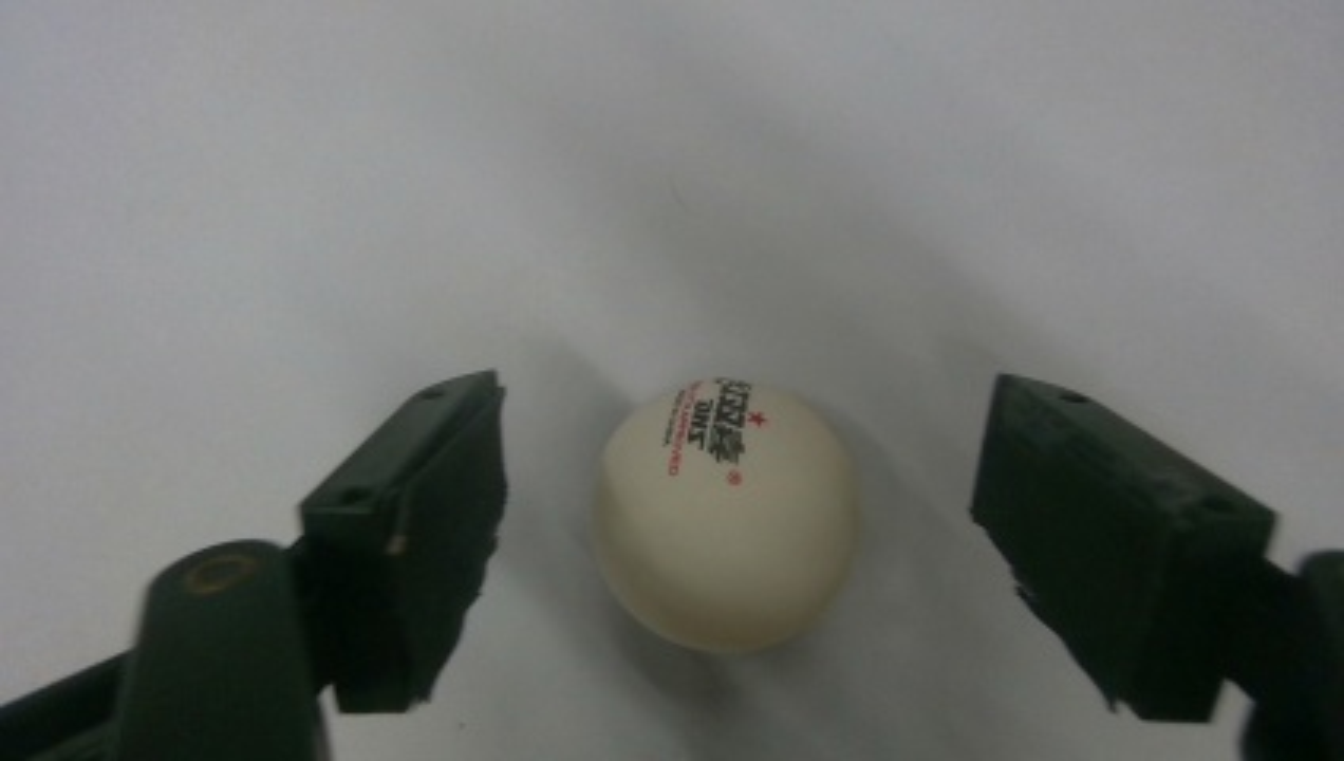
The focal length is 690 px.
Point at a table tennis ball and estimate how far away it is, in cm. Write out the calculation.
Position in the image: (727, 515)
Endpoints: (725, 378), (725, 654)
Size in the image = 654 − 378 = 276 px
True size ≈ 3.8 cm
Depth = focal length × true size ÷ size in the image = 690 × 3.8 ÷ 276 = 9.5 cm
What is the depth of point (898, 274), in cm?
13.7
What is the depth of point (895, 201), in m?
0.140
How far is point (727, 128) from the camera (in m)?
0.142
